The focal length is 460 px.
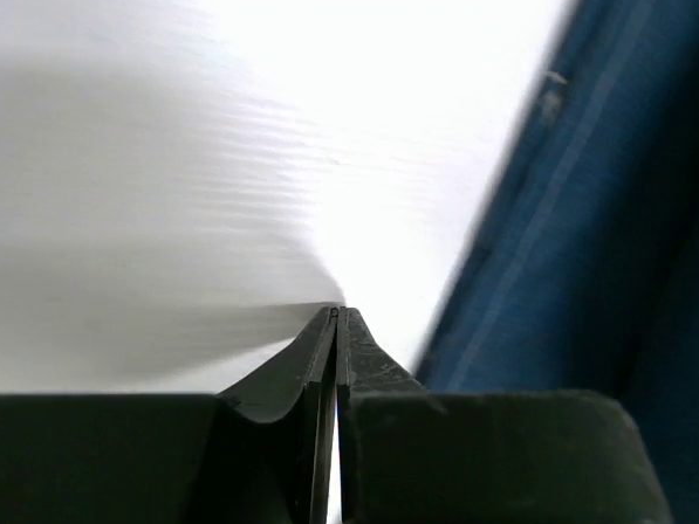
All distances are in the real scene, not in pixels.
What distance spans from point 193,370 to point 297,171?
0.220 feet

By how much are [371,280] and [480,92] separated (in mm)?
65

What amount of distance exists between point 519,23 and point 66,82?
0.120m

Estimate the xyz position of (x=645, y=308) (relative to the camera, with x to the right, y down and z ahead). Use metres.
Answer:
(0.115, 0.018, 0.175)

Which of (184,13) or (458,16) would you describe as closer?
(184,13)

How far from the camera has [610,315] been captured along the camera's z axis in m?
0.173

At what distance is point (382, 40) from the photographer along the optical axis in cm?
12.0

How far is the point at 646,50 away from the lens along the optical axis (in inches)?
5.50

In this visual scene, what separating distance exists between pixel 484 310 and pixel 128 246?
0.374 ft

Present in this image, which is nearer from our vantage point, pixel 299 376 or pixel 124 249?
pixel 299 376

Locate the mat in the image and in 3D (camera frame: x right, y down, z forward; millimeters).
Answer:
(597, 212), at (86, -17, 156)

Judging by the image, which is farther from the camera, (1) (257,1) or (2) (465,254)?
(2) (465,254)

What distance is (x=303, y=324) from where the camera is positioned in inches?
5.70

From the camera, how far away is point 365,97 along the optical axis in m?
0.124

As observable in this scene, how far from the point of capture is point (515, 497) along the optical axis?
2.9 cm

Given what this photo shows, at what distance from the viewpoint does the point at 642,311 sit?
0.175 metres

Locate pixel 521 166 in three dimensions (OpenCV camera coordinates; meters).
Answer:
(0.055, -0.031, 0.146)

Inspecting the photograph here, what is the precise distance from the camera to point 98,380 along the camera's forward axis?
0.422 ft
